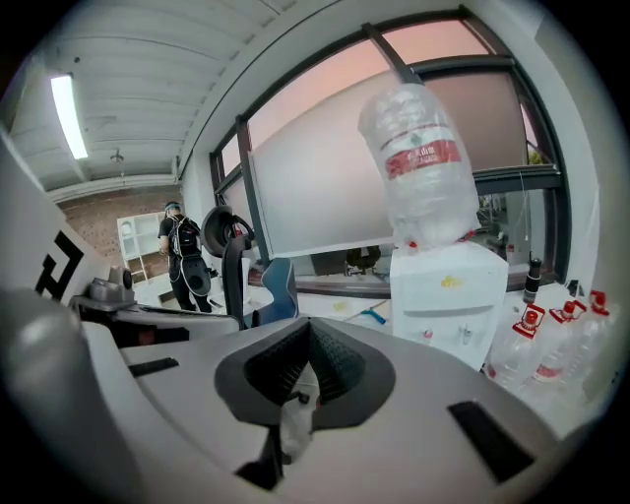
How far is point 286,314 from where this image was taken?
1015 millimetres

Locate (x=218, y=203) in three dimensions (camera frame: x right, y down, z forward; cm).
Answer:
(-145.7, -69.9, 205.3)

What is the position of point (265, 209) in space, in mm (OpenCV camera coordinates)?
(-518, -436, 1599)

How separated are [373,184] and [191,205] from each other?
2.767 metres

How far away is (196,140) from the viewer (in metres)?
1.603

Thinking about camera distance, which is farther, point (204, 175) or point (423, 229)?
point (204, 175)

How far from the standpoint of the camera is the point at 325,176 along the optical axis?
1111 millimetres

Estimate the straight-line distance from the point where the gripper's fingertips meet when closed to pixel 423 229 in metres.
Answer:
0.380

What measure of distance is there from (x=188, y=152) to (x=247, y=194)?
65.35 inches

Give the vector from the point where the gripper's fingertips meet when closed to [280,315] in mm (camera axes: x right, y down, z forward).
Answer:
(-226, 446, 927)

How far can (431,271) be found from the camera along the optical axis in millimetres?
282

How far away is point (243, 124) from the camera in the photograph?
1.468 meters

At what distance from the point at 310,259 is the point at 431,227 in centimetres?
136.8

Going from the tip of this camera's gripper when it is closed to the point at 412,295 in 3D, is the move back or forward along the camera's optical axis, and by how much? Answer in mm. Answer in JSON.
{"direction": "forward", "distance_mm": 205}

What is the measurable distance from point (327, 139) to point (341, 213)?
0.603 m

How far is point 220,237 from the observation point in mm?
444

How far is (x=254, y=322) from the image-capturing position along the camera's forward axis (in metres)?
0.530

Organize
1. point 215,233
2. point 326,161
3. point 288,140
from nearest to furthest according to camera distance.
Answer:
point 215,233, point 326,161, point 288,140

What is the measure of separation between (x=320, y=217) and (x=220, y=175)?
6.398ft

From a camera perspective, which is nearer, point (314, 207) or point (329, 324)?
point (329, 324)

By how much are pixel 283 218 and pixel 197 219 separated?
165.1 cm

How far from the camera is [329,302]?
1.145 meters

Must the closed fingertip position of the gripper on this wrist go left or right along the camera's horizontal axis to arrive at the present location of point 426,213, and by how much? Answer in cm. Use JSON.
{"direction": "right", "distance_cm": 28.3}

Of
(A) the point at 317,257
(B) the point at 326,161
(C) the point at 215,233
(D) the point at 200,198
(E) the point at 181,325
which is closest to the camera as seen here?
(E) the point at 181,325

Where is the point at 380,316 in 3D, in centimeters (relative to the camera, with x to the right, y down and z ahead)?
(40.2, 40.0, 78.0)

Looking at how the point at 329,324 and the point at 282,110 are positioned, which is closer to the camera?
the point at 329,324

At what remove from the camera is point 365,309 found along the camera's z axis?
3.032 feet
